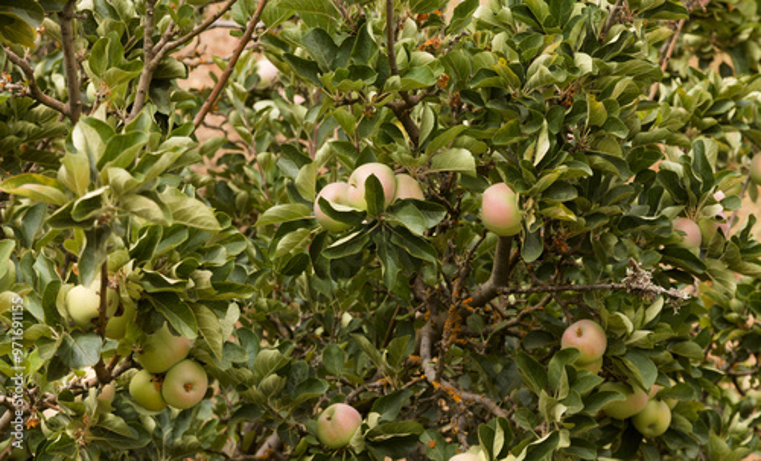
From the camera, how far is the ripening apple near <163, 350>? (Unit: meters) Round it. 1.5
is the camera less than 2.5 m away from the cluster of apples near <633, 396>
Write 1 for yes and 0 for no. 1
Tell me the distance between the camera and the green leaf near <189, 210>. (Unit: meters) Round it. 1.4
